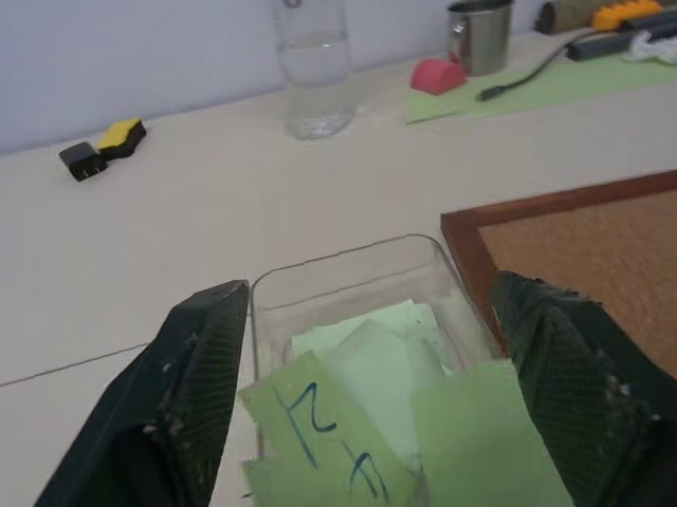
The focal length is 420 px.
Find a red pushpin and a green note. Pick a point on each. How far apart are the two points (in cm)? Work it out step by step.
Red pushpin: at (436, 76), depth ≈ 46.6 cm
Green note: at (323, 438), depth ≈ 17.1 cm
Gap in the image plane ≈ 30.0 cm
Depth gap = 46.6 - 17.1 = 29.5 cm
Straight-line distance = sqrt(gap in the image plane^2 + depth gap^2) = sqrt(30.0^2 + 29.5^2) = 42.1 cm
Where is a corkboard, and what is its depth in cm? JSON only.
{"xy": [600, 242], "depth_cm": 25.3}
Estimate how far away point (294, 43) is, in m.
0.39
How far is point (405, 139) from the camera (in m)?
0.40
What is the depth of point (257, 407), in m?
0.18
